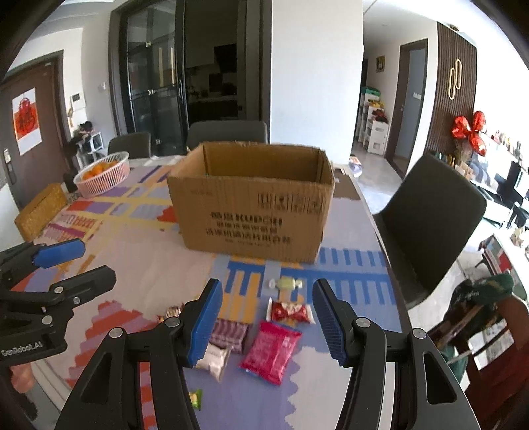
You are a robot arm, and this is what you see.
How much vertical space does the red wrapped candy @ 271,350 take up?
Around 0.017 metres
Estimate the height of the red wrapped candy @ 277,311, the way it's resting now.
Around 0.020 metres
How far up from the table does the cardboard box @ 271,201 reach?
Around 0.149 metres
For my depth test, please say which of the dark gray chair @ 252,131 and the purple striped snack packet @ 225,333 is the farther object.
The dark gray chair
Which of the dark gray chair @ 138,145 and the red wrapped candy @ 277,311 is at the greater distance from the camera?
The dark gray chair
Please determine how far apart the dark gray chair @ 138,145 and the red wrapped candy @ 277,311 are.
Around 0.981 metres
